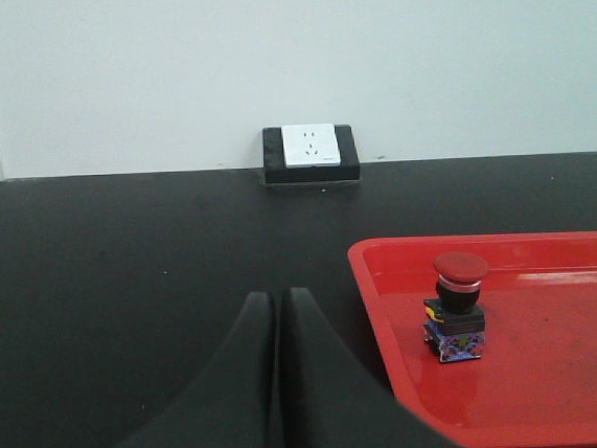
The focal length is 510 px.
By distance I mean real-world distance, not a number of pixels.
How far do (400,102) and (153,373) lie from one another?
624 mm

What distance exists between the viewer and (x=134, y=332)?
1.451 ft

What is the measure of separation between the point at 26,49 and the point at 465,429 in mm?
777

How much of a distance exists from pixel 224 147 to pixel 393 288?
0.456 metres

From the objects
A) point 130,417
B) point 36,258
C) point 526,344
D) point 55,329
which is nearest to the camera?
point 130,417

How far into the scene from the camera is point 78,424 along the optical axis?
34.8cm

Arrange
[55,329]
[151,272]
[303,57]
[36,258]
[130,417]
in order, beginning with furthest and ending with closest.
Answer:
[303,57] → [36,258] → [151,272] → [55,329] → [130,417]

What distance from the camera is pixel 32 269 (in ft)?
1.798

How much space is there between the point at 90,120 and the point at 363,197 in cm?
45.0

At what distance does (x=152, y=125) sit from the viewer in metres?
0.825

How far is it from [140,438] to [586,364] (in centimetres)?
41.1

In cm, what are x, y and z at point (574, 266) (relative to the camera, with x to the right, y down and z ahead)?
(27.4, 4.1, 53.1)

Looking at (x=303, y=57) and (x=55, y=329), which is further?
(x=303, y=57)

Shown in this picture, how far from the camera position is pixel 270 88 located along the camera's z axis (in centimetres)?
82.2

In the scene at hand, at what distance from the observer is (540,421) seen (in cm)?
34.6

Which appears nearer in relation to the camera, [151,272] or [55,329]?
[55,329]

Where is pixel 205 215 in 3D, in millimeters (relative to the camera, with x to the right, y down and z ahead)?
(-123, -12, 681)

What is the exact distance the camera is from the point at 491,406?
358 millimetres

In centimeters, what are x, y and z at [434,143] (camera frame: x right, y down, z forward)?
(23.3, -13.8, 89.2)

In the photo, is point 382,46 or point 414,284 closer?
point 414,284

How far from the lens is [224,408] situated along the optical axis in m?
0.073

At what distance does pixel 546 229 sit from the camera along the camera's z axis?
631 mm

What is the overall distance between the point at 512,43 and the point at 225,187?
1.691ft
